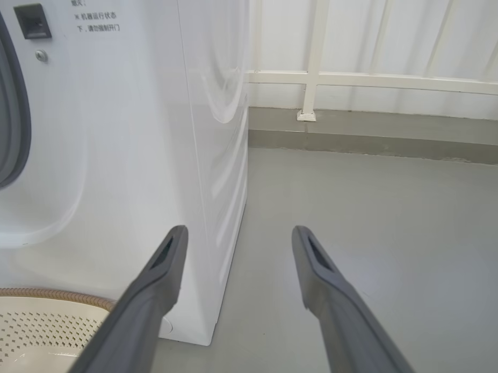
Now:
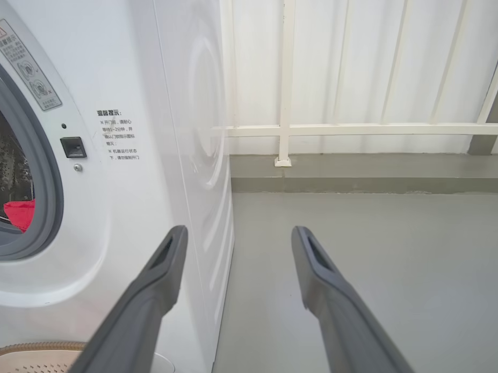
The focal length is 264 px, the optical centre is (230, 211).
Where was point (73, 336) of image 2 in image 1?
[58, 284]
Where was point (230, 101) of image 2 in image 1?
[252, 40]
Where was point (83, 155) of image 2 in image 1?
[46, 35]
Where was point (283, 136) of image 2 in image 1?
[310, 85]
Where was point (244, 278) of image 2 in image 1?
[255, 237]
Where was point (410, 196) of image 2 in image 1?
[446, 163]
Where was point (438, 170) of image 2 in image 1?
[482, 137]
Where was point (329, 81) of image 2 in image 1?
[369, 22]
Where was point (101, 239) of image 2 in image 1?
[79, 166]
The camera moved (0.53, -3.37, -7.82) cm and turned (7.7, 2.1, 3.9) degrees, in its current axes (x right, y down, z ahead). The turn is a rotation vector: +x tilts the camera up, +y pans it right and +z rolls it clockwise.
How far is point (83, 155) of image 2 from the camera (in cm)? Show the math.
Match in image 1: (46, 35)
Lens distortion: too large to triangulate
Depth by eye ≈ 27.1 cm
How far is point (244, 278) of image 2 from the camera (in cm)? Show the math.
Match in image 1: (255, 237)
Lens distortion: small
With the camera's turn undone = (255, 237) rotated by (-7.7, -2.1, -3.9) degrees = (249, 272)
Disparity in y = 272 − 278 = -6 px, too small to triangulate
Depth by eye ≈ 72.4 cm
